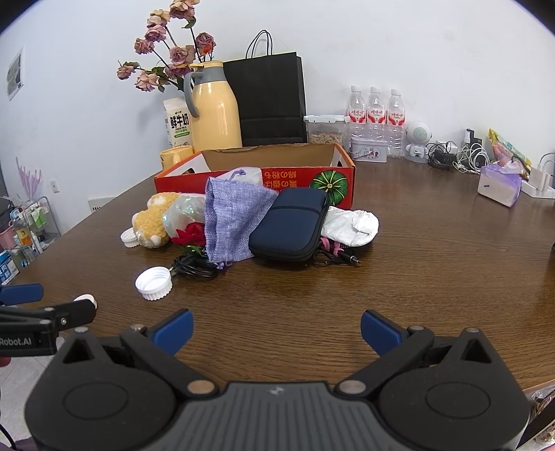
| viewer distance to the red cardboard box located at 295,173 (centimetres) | 36.6 |
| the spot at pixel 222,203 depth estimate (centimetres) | 26.0 |
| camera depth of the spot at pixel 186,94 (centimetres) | 52.4 |
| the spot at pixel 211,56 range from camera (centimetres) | 56.5 |
